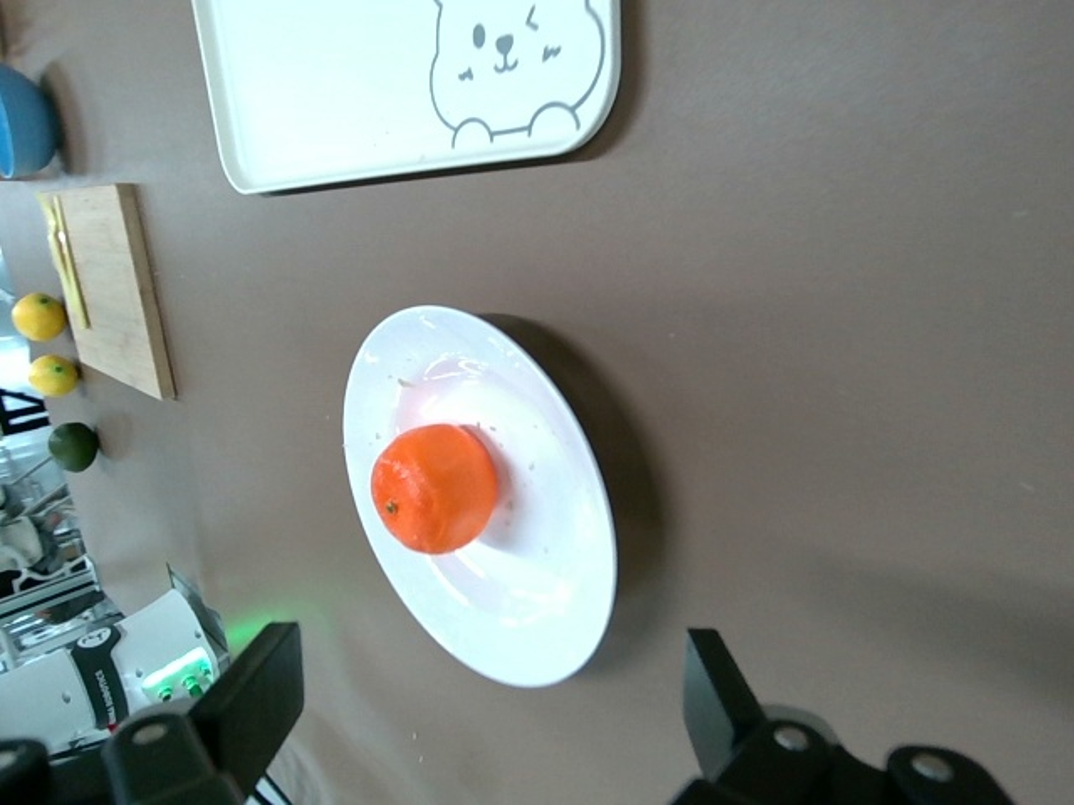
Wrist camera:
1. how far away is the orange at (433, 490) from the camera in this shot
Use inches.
That's 13.7 inches.
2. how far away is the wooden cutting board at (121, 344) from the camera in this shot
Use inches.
That's 31.5 inches.
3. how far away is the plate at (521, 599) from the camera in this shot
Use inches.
That's 15.4 inches.
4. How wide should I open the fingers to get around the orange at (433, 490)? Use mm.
The orange at (433, 490): about 71 millimeters.
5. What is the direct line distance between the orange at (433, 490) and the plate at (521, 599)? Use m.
~0.095 meters
